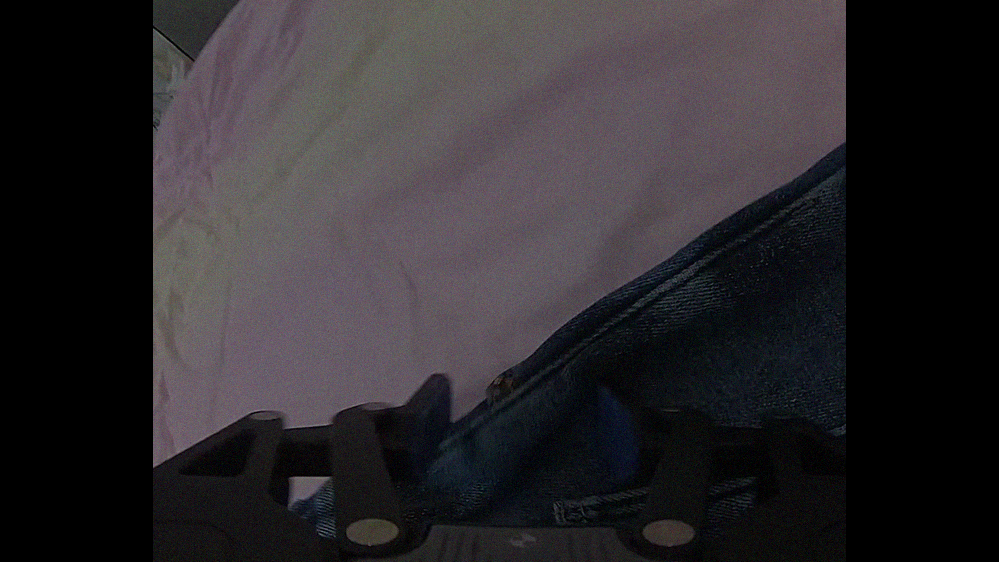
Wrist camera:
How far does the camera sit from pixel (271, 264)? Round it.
Along the camera's viewing axis, pixel (271, 264) is 35 centimeters out.
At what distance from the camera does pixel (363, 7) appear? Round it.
Pixel (363, 7) has a depth from the camera of 40 centimeters.
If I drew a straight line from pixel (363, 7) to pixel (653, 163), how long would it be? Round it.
From pixel (363, 7) to pixel (653, 163) it is 35 centimeters.
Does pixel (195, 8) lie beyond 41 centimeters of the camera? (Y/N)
Y
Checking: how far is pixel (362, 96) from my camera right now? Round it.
Pixel (362, 96) lies at roughly 35 centimeters from the camera.
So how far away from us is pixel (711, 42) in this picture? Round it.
Along the camera's viewing axis, pixel (711, 42) is 19 centimeters out.
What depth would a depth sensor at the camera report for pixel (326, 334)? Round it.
Measured from the camera, pixel (326, 334) is 28 centimeters away.
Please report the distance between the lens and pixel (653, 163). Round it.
From the lens, pixel (653, 163) is about 19 centimeters away.
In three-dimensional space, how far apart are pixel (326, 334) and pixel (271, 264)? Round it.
The Euclidean distance from pixel (326, 334) to pixel (271, 264) measures 11 centimeters.
